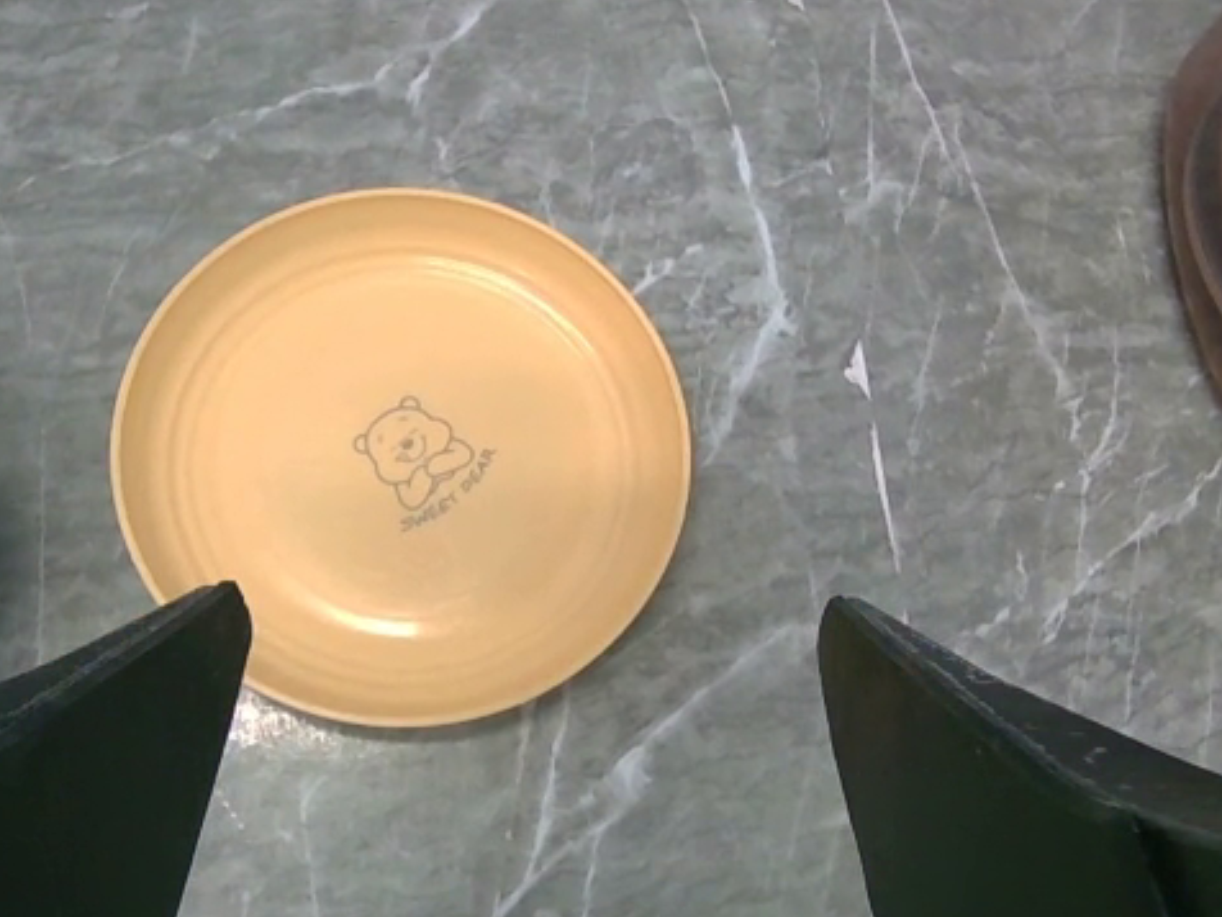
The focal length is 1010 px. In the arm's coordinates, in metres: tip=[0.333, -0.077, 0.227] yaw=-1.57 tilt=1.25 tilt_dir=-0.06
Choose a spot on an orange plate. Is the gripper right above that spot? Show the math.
Orange plate: pixel (404, 414)
Spot straight below the gripper: (453, 763)
Offset right in the picture: about -0.026 m
Offset up in the picture: about 0.125 m
Picture right, in the arm's axes = (cos(yaw), sin(yaw)) = (cos(-1.57), sin(-1.57)) = (0.001, -1.000)
Picture up, in the arm's axes = (-sin(yaw), cos(yaw)) = (1.000, 0.001)
Move = offset right * picture right + offset up * picture up = -0.026 * (0.001, -1.000) + 0.125 * (1.000, 0.001) = (0.125, 0.026) m
Goal = tip + move = (0.333, -0.077) + (0.125, 0.026) = (0.458, -0.051) m
Length of the move = sqrt(0.125^2 + 0.026^2) = 0.128 m
Lined up (within 0.02 m)? 0.128 >= 0.02, so no
